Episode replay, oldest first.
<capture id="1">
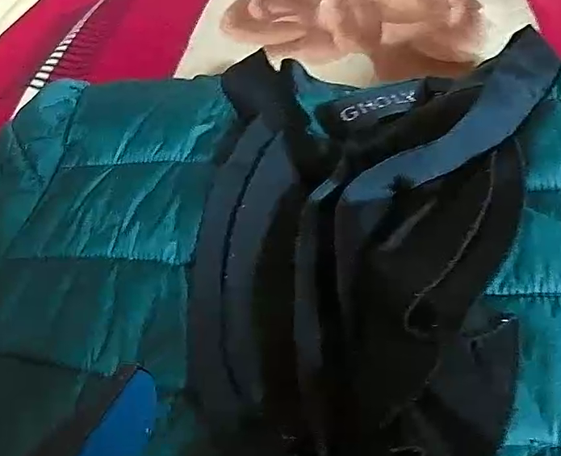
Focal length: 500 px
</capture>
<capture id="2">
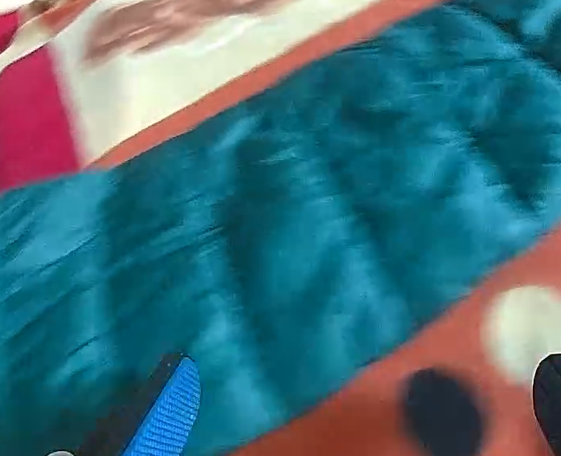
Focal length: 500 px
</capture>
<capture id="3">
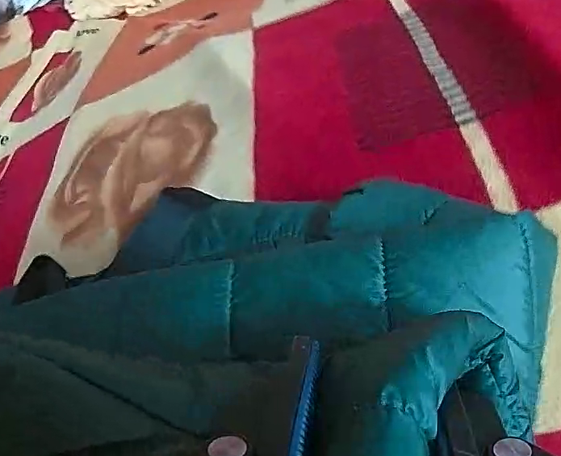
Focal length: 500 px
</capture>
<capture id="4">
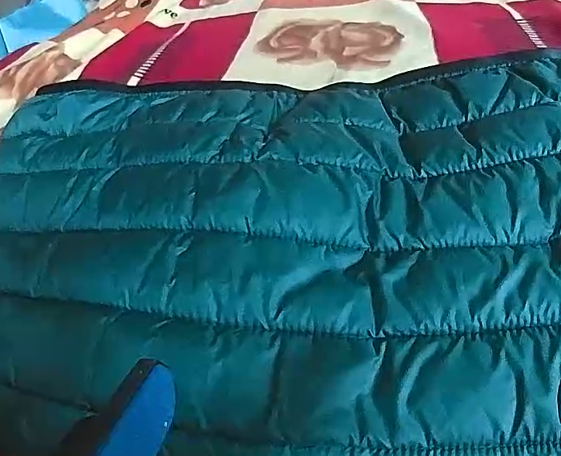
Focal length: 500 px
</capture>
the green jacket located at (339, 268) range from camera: 0.20m
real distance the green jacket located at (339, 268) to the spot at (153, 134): 0.14m
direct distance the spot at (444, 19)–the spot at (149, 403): 0.64m
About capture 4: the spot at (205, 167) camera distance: 0.24m
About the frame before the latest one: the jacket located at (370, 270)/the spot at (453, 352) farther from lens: The jacket located at (370, 270)
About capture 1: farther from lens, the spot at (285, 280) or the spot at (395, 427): The spot at (285, 280)
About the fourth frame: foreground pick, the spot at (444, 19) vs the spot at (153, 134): The spot at (153, 134)
